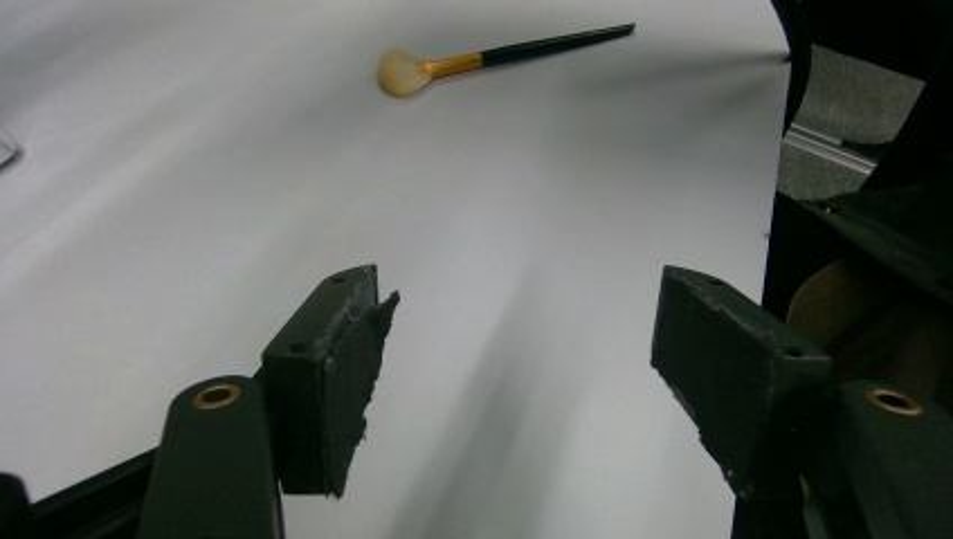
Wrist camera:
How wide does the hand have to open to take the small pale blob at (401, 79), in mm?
about 24mm
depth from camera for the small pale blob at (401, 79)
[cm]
about 23.6cm
